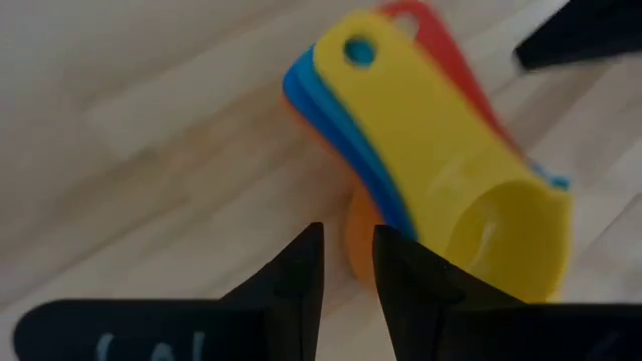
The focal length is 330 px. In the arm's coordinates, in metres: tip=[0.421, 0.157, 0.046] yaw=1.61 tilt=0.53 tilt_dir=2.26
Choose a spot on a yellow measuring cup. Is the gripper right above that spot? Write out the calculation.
Yellow measuring cup: pixel (492, 216)
Where the gripper would land: (297, 219)
Gap right in the image ≈ 0.068 m
Gap up in the image ≈ 0.003 m
Image right, in the arm's axes = (cos(yaw), sin(yaw)) = (cos(1.61), sin(1.61)) = (-0.039, 0.999)
Image up, in the arm's axes = (-sin(yaw), cos(yaw)) = (-0.999, -0.039)
Move = gap right · image right + gap up · image up = 0.068 · (-0.039, 0.999) + 0.003 · (-0.999, -0.039) = (-0.006, 0.068) m
Target = tip + move = (0.421, 0.157) + (-0.006, 0.068) = (0.415, 0.225) m
Length of the move = √((-0.006)² + 0.068²) = 0.068 m
Lined up (within 0.02 m)? 0.068 ≥ 0.02, so no
